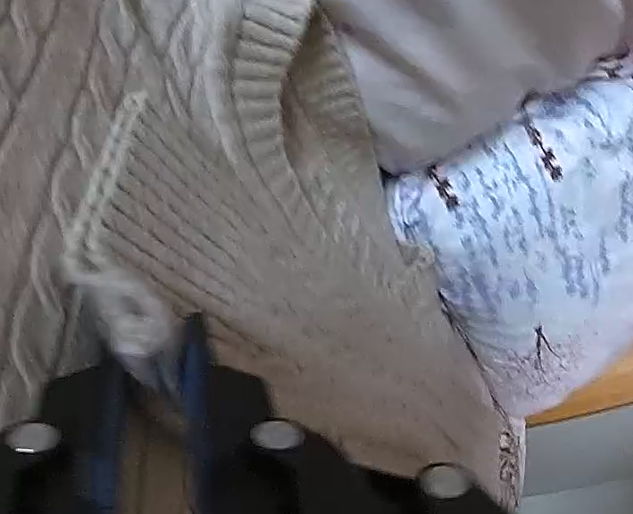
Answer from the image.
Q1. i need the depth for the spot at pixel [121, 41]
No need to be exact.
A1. 0.14 meters.

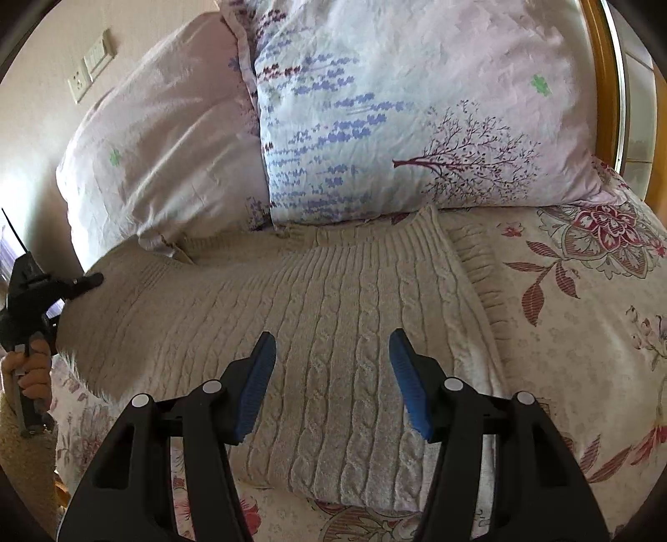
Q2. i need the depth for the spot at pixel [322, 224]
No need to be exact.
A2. 0.28 meters.

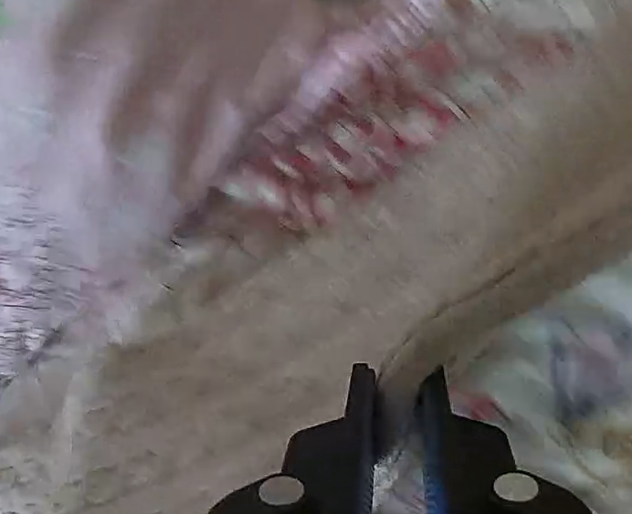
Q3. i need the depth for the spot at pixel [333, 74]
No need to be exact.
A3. 0.25 meters.

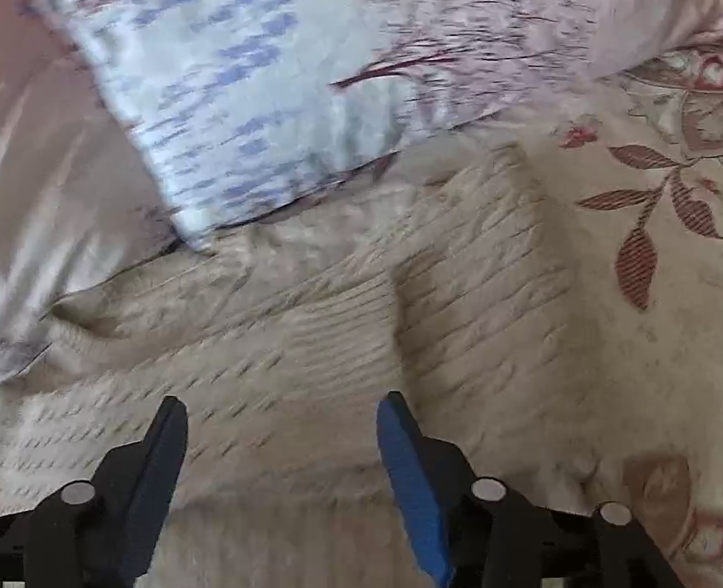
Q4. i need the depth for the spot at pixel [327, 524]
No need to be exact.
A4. 0.17 meters.

